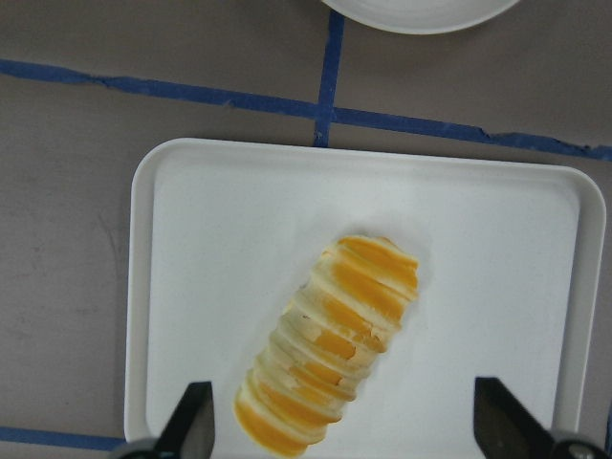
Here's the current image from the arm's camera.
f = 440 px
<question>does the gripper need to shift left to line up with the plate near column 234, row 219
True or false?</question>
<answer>True.</answer>
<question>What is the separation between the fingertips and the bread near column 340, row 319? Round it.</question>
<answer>10 centimetres.</answer>
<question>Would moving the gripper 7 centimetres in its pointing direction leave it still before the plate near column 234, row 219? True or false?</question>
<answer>True.</answer>
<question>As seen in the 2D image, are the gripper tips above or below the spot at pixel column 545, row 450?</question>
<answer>Above.</answer>
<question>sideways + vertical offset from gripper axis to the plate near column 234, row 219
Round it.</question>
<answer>6 centimetres to the left and 5 centimetres up.</answer>
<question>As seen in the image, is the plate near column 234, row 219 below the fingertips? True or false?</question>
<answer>False.</answer>
